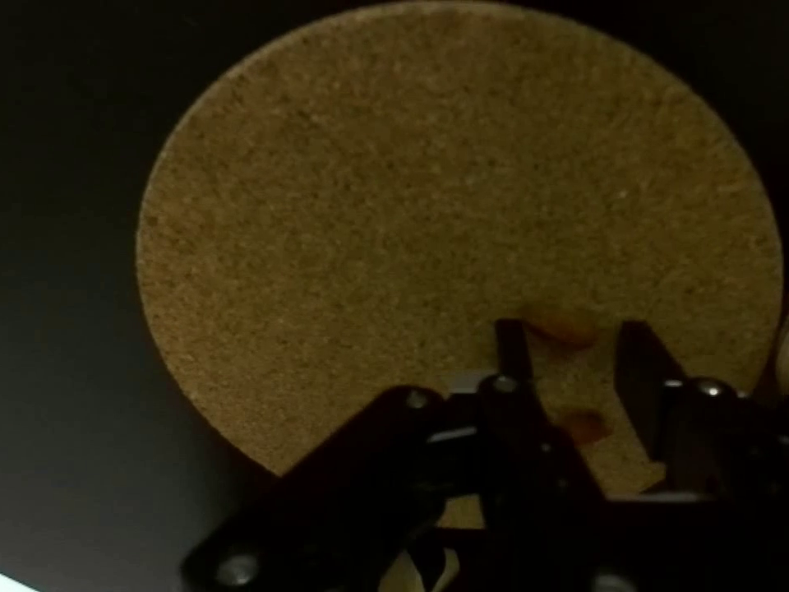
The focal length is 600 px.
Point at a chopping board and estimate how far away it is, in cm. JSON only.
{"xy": [389, 205], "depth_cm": 14.9}
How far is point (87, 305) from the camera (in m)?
0.184
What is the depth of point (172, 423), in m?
0.215
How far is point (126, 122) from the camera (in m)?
0.148
